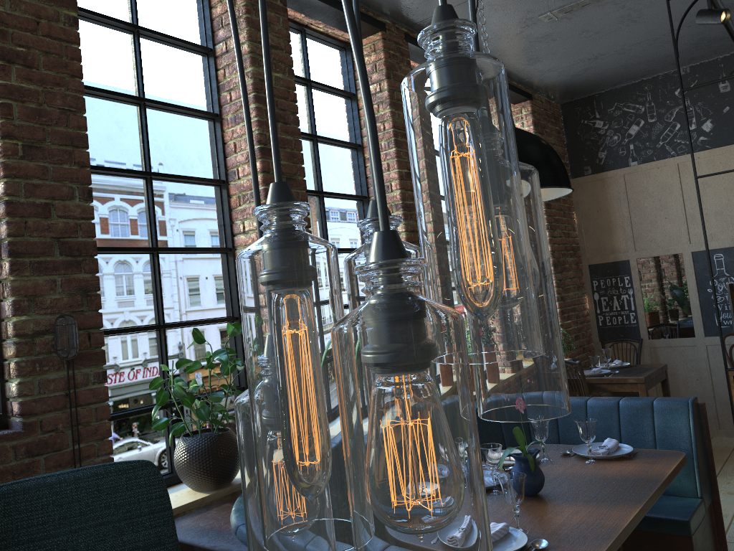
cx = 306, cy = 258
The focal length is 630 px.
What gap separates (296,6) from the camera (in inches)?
141

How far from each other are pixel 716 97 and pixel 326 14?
3972mm

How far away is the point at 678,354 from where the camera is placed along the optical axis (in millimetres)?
5776

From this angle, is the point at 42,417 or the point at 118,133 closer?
the point at 42,417

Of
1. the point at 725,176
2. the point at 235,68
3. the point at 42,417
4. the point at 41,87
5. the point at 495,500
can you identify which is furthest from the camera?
the point at 725,176

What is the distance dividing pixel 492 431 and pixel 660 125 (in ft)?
12.6

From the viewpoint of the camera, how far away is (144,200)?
9.28 feet

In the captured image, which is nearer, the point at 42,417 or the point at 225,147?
the point at 42,417

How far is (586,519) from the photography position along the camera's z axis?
7.29 ft

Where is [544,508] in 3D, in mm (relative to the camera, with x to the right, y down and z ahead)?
(897, 938, 2380)

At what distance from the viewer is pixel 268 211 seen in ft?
1.55

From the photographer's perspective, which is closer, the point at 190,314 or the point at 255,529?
the point at 255,529

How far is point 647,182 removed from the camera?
593cm

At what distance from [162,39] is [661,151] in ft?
16.1

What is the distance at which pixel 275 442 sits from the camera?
1.44 feet

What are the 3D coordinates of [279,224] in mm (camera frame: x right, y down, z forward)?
(-20, -25, 469)

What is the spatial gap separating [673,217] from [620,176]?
0.61 meters

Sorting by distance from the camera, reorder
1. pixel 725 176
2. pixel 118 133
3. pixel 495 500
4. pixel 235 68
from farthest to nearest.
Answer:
pixel 725 176 → pixel 235 68 → pixel 118 133 → pixel 495 500

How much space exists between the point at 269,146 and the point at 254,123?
132mm

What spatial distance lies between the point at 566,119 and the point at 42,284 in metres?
5.77

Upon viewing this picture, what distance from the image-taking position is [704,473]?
322 cm

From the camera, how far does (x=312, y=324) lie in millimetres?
445

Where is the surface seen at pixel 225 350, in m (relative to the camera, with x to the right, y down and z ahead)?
(-0.34, 0.39, 2.67)
